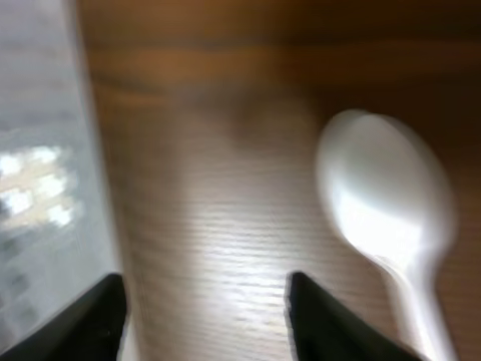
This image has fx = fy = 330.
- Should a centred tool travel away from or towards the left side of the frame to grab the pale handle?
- Away from
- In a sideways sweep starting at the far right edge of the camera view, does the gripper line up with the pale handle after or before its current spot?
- Before
